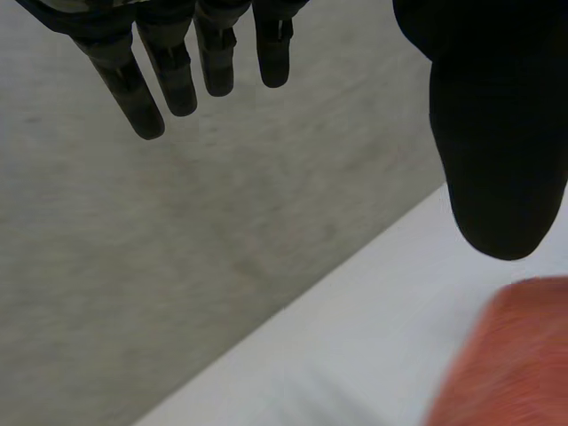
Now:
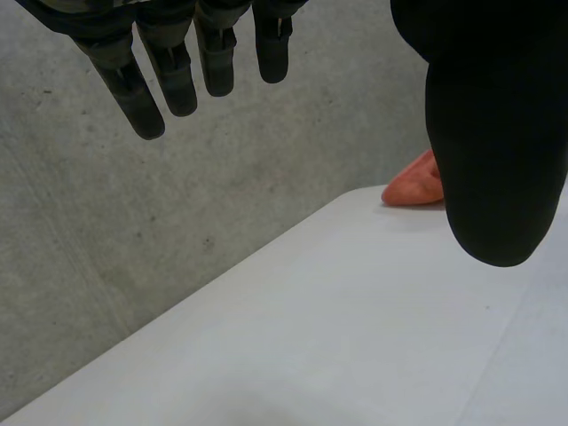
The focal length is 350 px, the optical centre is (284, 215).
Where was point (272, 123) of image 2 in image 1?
[382, 99]
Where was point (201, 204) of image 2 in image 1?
[319, 191]
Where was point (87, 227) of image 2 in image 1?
[219, 221]
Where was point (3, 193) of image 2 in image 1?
[152, 196]
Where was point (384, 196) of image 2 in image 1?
hidden
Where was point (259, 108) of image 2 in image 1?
[367, 86]
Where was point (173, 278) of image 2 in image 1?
[299, 266]
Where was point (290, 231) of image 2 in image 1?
[412, 211]
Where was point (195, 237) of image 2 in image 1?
[316, 224]
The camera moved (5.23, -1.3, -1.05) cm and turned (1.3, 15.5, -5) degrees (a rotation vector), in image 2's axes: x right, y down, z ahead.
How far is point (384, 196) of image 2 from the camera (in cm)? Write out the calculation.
Match in image 1: hidden, so can't triangulate
Estimated depth ≈ 70.8 cm
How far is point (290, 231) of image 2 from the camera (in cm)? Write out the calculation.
Match in image 1: (412, 211)
Lens distortion: small
With the camera's turn undone = (412, 211) rotated by (-1.3, -15.5, 5) degrees = (312, 226)
Parallax in x = 312 - 290 = 22 px
Pixels from centre = 312 - 284 = 28 px
Depth = (focal length * move right - pixels from centre * move ahead) / parallax = (350 * 5.23 - 28 * (-1.05)) / 22 = (1830.5 - (-29.4)) / 22 = 1859.9 / 22 = 84.5 cm
